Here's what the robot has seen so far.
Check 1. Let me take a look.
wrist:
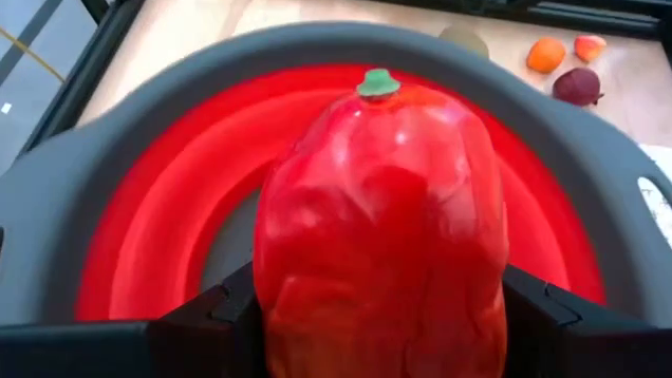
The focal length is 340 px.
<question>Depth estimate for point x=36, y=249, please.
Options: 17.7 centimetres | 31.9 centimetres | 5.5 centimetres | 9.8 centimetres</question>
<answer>9.8 centimetres</answer>
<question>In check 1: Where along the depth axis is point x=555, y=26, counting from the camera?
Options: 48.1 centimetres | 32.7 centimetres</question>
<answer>48.1 centimetres</answer>
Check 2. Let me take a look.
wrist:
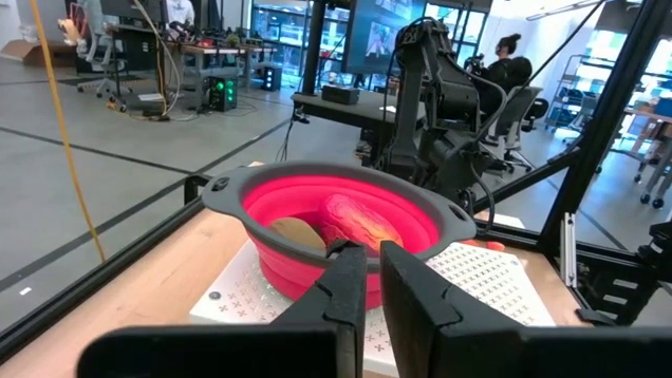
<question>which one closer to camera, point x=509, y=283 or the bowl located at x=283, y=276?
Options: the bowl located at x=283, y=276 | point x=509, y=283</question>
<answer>the bowl located at x=283, y=276</answer>
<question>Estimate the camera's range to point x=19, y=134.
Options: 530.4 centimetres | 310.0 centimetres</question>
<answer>310.0 centimetres</answer>
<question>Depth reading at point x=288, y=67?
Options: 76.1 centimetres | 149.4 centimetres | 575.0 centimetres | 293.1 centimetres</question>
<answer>575.0 centimetres</answer>
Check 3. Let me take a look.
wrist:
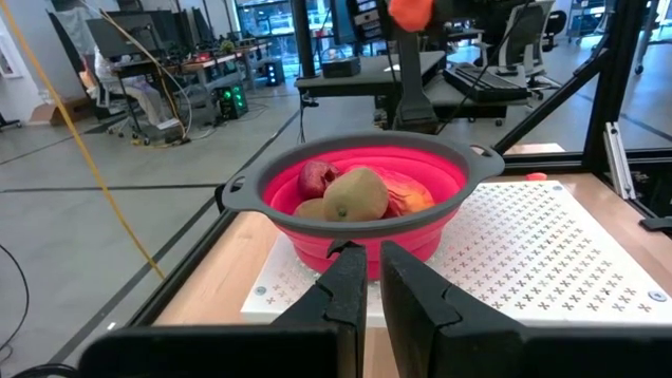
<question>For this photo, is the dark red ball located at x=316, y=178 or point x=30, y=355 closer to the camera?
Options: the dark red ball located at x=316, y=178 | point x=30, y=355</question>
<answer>the dark red ball located at x=316, y=178</answer>
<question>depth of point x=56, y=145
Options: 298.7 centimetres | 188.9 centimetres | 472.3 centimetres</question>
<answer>472.3 centimetres</answer>
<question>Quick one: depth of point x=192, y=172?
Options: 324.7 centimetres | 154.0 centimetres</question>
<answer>324.7 centimetres</answer>
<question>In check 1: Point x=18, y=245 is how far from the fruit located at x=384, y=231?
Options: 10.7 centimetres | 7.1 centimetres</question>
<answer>10.7 centimetres</answer>
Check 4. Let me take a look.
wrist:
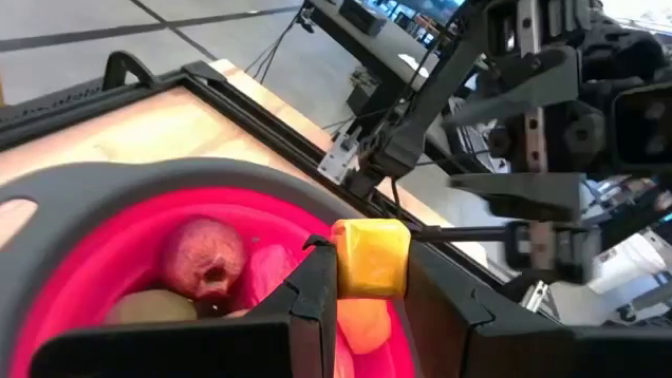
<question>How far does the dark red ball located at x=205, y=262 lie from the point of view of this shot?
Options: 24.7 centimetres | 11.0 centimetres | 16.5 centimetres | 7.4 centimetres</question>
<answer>16.5 centimetres</answer>
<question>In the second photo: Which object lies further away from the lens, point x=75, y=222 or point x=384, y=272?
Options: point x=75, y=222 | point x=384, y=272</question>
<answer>point x=75, y=222</answer>
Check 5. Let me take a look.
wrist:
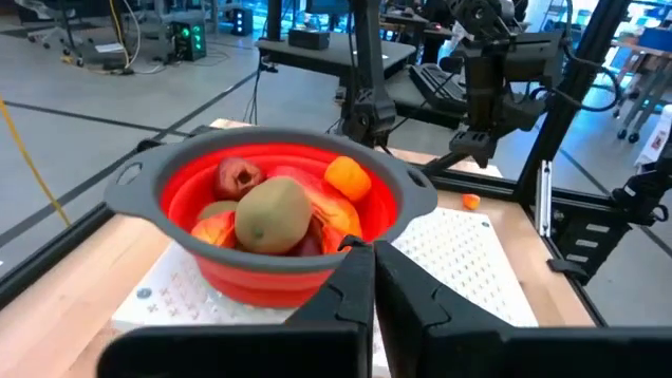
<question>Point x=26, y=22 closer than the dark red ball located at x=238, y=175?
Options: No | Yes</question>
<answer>No</answer>
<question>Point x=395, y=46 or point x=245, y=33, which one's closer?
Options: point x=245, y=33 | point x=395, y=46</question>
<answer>point x=395, y=46</answer>
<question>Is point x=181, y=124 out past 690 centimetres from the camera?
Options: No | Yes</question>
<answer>No</answer>
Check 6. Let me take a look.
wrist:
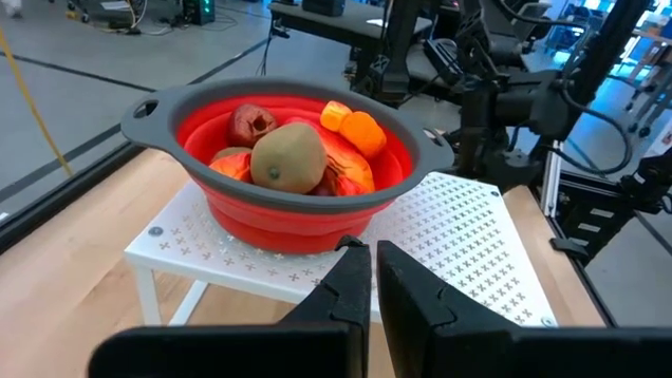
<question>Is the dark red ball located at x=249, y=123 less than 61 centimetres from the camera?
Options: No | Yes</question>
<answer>Yes</answer>
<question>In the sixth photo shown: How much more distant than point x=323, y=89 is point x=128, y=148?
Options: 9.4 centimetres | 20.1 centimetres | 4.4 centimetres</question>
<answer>20.1 centimetres</answer>
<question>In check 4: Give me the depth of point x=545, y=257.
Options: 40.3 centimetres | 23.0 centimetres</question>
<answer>23.0 centimetres</answer>
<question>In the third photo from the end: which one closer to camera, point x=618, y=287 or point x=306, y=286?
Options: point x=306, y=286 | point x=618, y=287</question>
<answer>point x=306, y=286</answer>
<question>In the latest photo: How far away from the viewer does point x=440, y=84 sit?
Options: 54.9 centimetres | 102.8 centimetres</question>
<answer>102.8 centimetres</answer>
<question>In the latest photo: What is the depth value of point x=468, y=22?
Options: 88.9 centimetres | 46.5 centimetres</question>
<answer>46.5 centimetres</answer>
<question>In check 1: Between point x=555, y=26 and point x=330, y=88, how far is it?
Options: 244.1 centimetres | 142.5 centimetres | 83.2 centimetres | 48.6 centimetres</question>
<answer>48.6 centimetres</answer>
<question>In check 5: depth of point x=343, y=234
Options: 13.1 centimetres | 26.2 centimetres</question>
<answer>26.2 centimetres</answer>
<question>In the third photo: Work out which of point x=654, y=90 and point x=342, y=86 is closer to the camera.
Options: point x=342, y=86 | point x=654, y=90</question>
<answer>point x=342, y=86</answer>
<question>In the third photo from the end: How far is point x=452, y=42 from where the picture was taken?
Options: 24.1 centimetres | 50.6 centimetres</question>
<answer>50.6 centimetres</answer>
